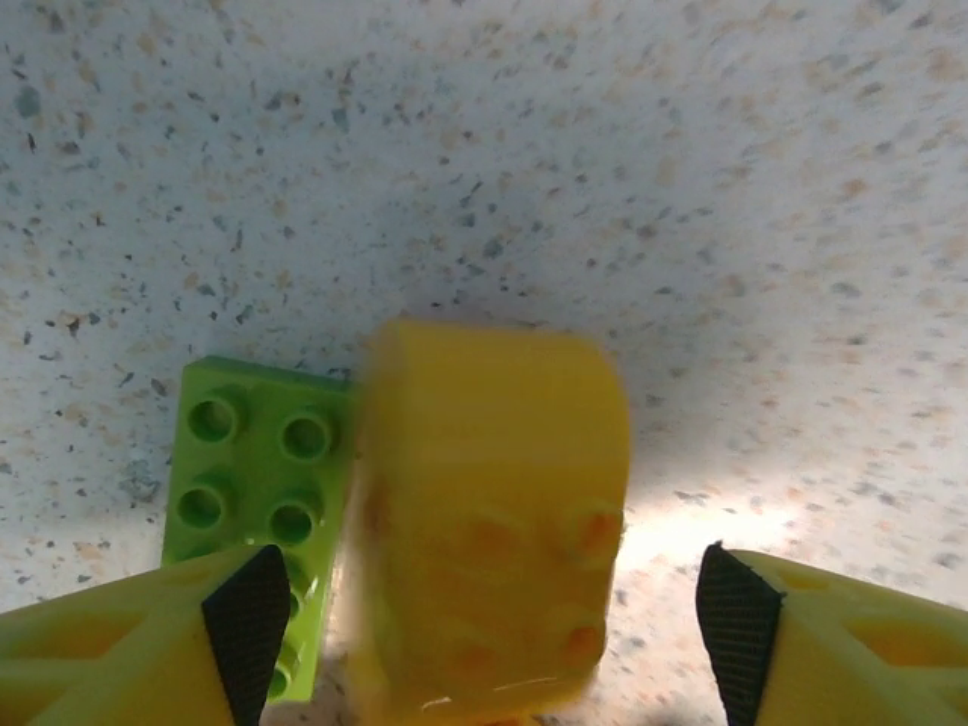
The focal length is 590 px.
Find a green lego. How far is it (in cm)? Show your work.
Position in the image: (263, 434)
Edge pixels: (167, 520), (338, 540)
Apparent size = sqrt((338 - 167)**2 + (540 - 520)**2) = 172 px
Physical size ~ 3.0 cm
Depth = focal length * physical size / apparent size = 590 * 3.0 / 172 = 10.3 cm
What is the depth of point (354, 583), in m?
0.111
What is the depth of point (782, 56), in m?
0.107
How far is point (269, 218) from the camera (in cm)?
10.8
